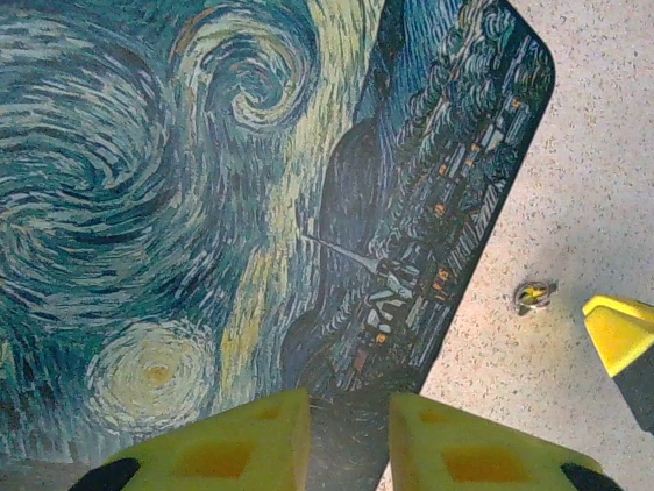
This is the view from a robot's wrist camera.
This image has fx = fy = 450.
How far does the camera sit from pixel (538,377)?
From where the picture was taken, pixel (538,377) is about 12.8 in away.

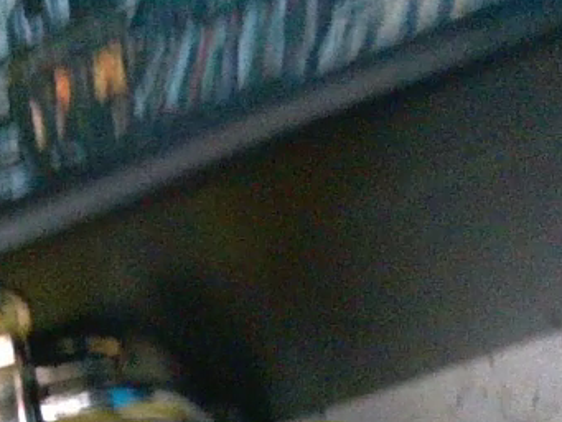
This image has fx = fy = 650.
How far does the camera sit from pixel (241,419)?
From where the picture was taken, pixel (241,419) is about 4.2 in away.

